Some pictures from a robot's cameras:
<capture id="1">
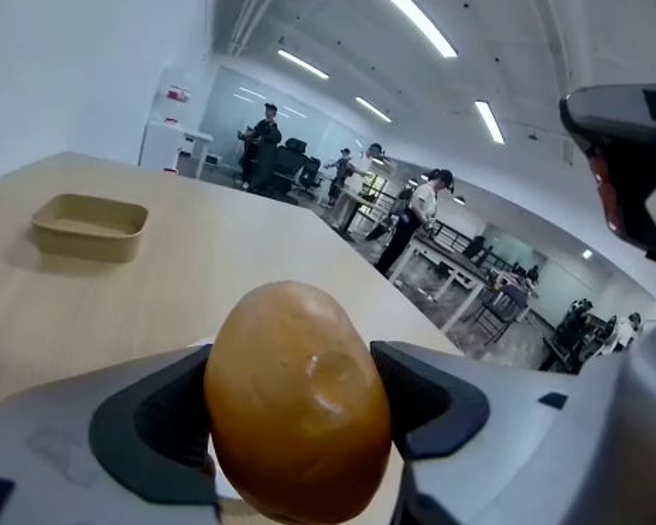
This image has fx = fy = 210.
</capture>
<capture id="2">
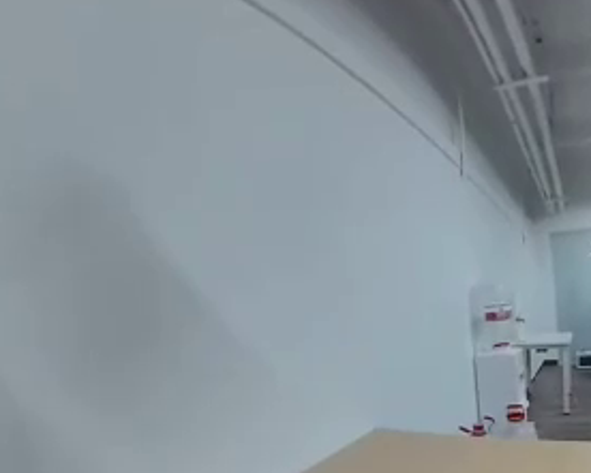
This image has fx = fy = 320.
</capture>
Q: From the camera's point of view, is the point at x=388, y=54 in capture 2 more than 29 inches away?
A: yes
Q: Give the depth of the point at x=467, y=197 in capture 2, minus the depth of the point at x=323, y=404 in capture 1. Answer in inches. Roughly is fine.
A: 76 inches
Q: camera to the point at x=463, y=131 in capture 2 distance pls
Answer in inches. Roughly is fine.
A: 84 inches
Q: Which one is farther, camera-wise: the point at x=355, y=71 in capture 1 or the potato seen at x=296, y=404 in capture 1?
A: the point at x=355, y=71 in capture 1
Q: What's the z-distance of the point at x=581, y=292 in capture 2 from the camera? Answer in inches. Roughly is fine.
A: 133 inches
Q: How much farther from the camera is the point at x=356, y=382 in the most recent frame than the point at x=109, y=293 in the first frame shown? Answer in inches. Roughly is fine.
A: 31 inches
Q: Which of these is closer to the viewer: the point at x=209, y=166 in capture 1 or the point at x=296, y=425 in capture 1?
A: the point at x=296, y=425 in capture 1
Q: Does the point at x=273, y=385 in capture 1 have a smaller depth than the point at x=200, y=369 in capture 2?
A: yes
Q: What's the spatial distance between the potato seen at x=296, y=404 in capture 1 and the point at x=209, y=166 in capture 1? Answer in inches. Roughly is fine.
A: 196 inches
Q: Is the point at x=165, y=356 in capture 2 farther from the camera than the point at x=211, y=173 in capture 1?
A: no
